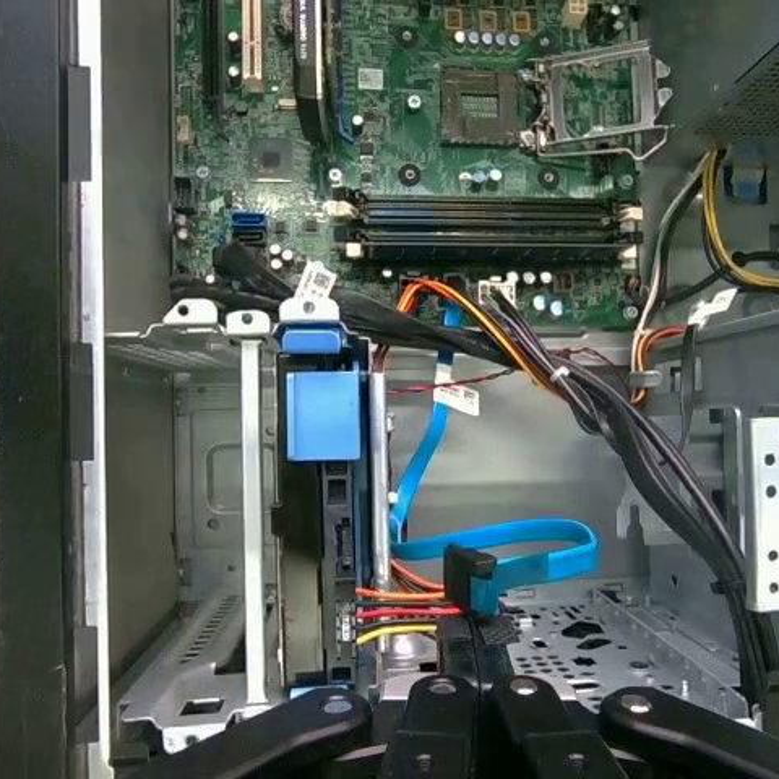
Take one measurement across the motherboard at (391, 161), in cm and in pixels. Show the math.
True span: about 24.4 cm
Edge pixels: (174, 159), (637, 164)
Apparent span = sqrt((637 - 174)^2 + (164 - 159)^2) = 463 px
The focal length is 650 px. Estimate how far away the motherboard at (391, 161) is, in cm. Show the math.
Distance from the camera = focal length * true span / apparent span = 650 * 24.4 / 463 = 34.3 cm
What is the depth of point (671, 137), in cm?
33.2
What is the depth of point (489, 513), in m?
0.358
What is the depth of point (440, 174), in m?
0.340
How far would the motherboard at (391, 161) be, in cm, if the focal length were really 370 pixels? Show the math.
Distance from the camera = focal length * true span / apparent span = 370 * 24.4 / 463 = 19.5 cm
